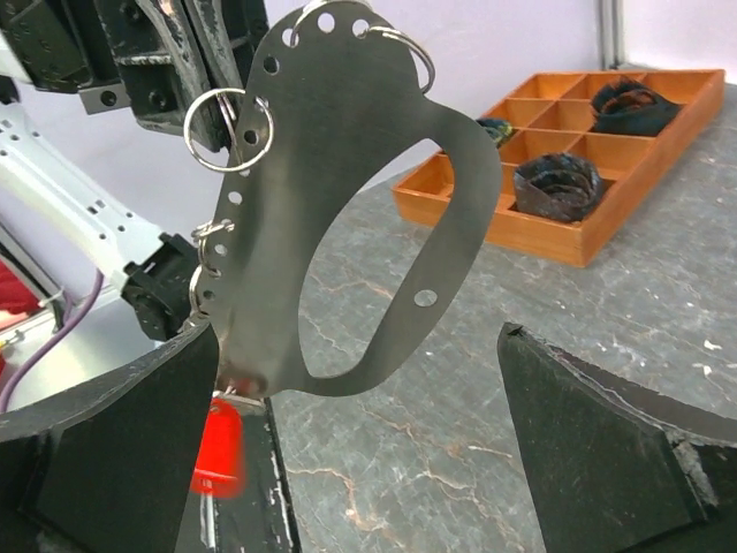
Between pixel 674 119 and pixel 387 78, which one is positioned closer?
pixel 387 78

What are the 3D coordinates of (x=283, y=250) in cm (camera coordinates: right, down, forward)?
(-2.6, -0.8, 15.1)

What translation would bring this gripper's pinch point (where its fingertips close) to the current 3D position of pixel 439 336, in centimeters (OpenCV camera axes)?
(7.2, 4.2, 33.7)

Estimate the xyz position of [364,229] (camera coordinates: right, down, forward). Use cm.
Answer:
(-0.6, -6.4, 68.6)

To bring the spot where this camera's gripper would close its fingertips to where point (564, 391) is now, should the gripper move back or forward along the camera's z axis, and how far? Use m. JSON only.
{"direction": "back", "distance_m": 0.047}

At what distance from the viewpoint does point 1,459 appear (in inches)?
2.34

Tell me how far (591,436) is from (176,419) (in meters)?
0.090

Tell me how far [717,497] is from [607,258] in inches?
18.80

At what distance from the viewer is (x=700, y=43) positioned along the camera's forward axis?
0.711 m

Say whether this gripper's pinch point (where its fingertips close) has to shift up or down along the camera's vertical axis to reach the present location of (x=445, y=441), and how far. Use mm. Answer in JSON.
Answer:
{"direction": "down", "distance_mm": 115}

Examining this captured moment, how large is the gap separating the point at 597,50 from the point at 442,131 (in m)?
0.907

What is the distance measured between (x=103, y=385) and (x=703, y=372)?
41.1 centimetres

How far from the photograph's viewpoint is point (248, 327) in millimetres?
172

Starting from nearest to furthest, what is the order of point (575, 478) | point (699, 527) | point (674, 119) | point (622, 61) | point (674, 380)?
1. point (699, 527)
2. point (575, 478)
3. point (674, 380)
4. point (674, 119)
5. point (622, 61)

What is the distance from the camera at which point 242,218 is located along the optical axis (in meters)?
0.148

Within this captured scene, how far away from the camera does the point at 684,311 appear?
416 mm

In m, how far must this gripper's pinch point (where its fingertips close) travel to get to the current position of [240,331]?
0.048

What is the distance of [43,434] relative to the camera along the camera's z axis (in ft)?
0.228

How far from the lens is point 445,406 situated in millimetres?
424

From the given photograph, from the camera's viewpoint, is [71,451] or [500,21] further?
[500,21]

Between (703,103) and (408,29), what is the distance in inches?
16.09

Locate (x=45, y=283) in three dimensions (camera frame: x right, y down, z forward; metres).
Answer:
(-0.496, 0.011, 0.752)

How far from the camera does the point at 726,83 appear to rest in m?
0.665

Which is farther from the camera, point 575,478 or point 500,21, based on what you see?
point 500,21

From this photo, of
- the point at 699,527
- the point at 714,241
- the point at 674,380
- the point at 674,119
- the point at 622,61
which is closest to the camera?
the point at 699,527

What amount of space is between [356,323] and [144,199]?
1.411 ft

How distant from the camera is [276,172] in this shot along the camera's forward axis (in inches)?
5.32
